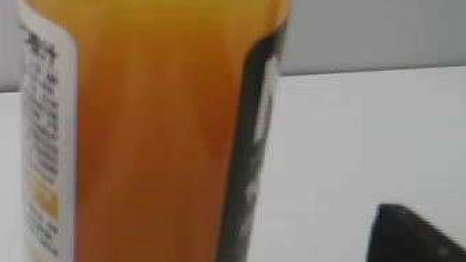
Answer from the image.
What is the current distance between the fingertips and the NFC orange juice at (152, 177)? It's 1.3 cm.
